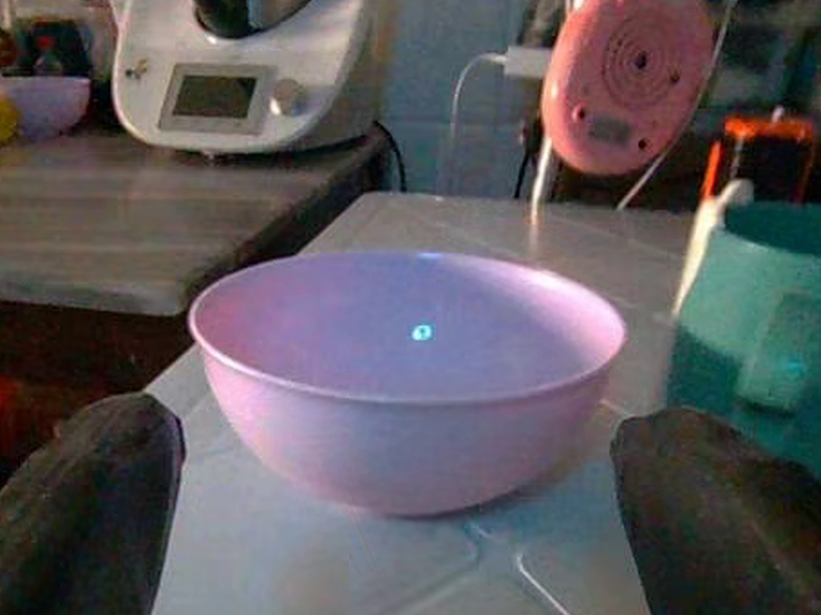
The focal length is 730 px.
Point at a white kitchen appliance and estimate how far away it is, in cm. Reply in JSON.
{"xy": [245, 67], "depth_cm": 81.2}
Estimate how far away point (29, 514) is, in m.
0.068
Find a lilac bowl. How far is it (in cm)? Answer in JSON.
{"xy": [405, 373], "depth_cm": 30.3}
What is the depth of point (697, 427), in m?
0.088
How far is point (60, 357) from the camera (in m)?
0.524
